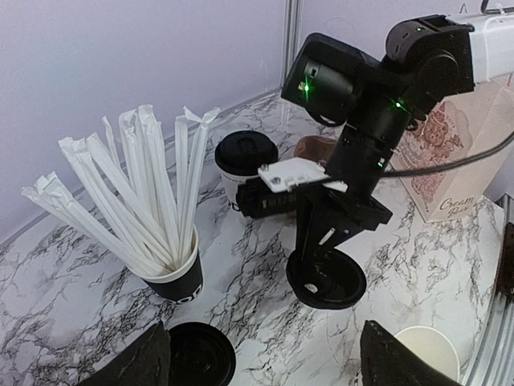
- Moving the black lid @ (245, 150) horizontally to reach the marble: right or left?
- left
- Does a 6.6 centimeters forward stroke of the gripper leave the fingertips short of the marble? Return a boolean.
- true
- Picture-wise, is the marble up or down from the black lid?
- down
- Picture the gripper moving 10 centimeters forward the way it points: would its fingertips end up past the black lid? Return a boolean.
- false
